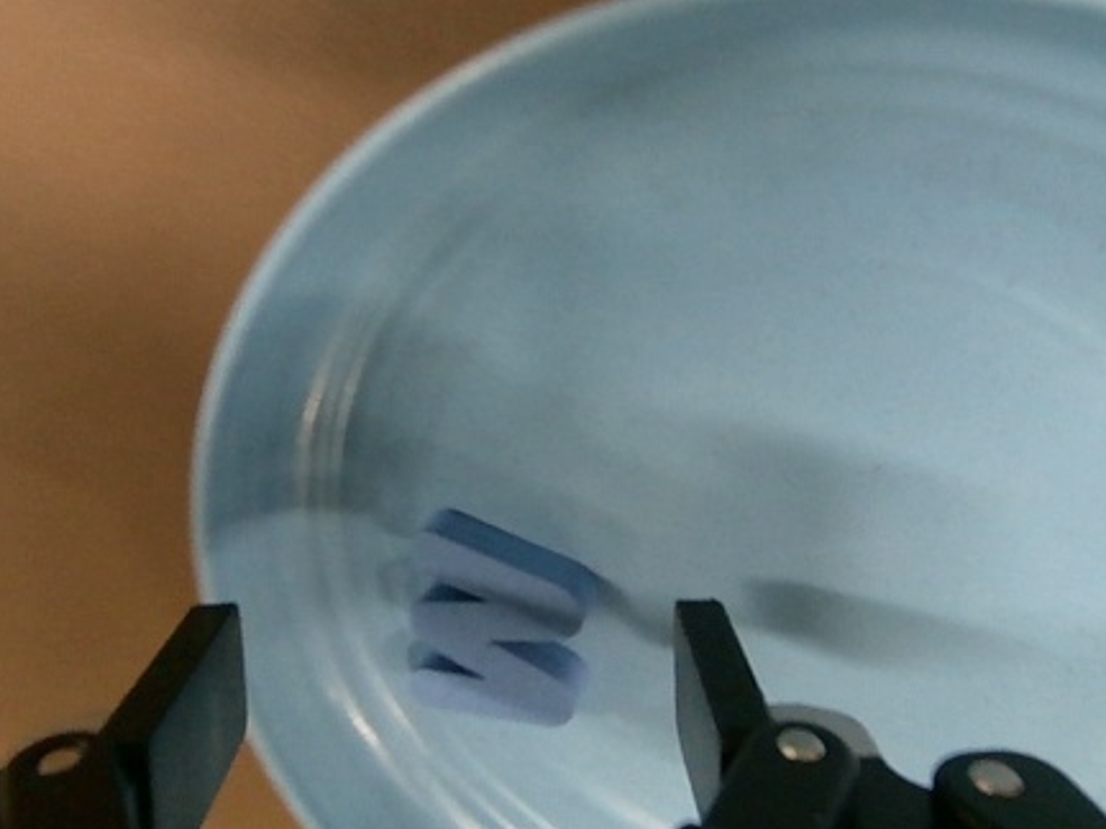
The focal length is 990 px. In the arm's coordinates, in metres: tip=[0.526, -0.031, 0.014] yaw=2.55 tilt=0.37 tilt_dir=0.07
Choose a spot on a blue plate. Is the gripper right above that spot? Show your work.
Blue plate: pixel (928, 321)
Spot straight below the gripper: (472, 604)
Offset right in the picture ≈ 0.067 m
Offset up in the picture ≈ 0.058 m
Picture right, in the arm's axes = (cos(yaw), sin(yaw)) = (cos(2.55), sin(2.55)) = (-0.830, 0.558)
Picture up, in the arm's axes = (-sin(yaw), cos(yaw)) = (-0.558, -0.830)
Move = offset right × picture right + offset up × picture up = 0.067 × (-0.830, 0.558) + 0.058 × (-0.558, -0.830) = (-0.088, -0.011) m
Goal = tip + move = (0.526, -0.031) + (-0.088, -0.011) = (0.438, -0.042) m
Distance to move = √((-0.088)² + (-0.011)²) = 0.089 m
Lined up (within 0.02 m)? 0.089 ≥ 0.02, so no
